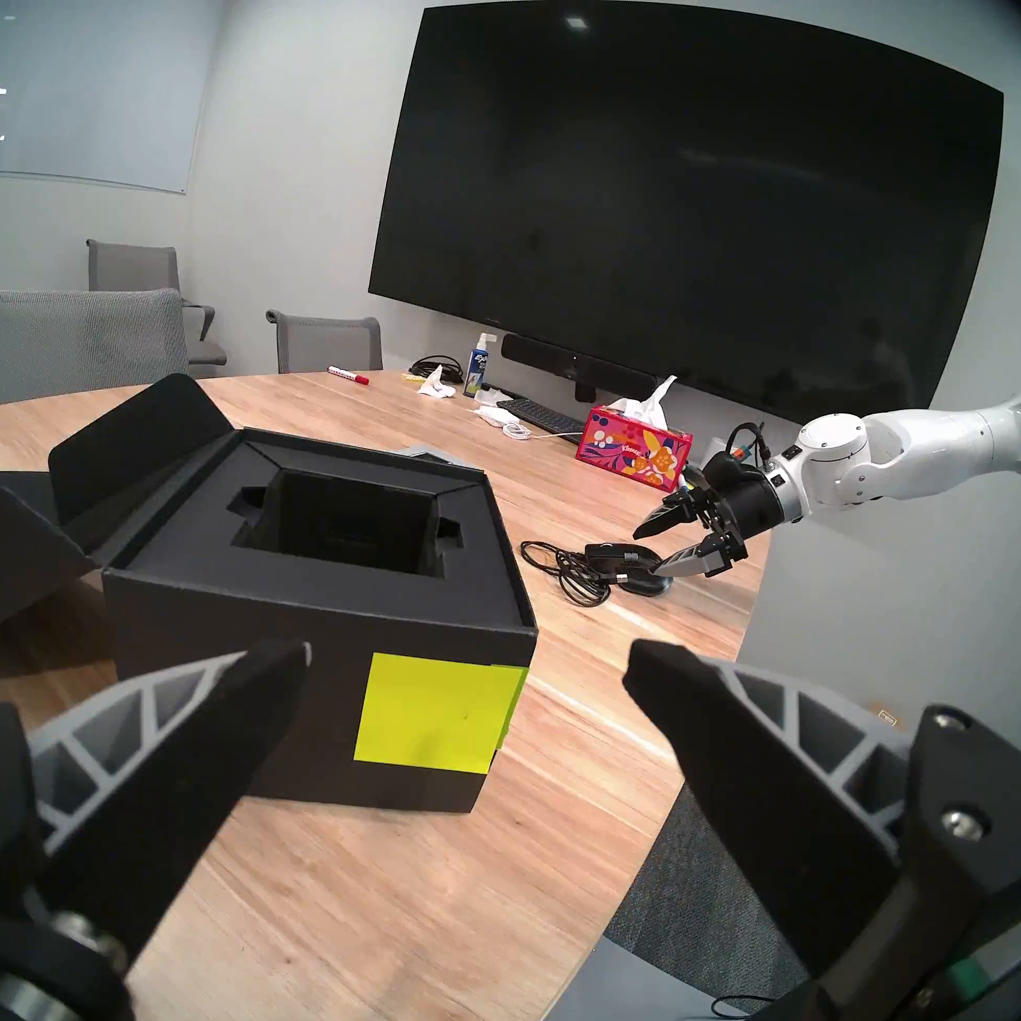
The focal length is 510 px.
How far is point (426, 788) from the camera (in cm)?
29.2
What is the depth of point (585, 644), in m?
0.513
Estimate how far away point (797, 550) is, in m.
1.344
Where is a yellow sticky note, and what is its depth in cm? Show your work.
Pixel: (430, 706)
Endpoints: (363, 705), (509, 721)
Span in the image = √((509 − 363)² + (721 − 705)²) = 147 px
Real span ≈ 7.9 cm
Depth = focal length × real span / span in the image = 510 × 7.9 / 147 = 27.4 cm
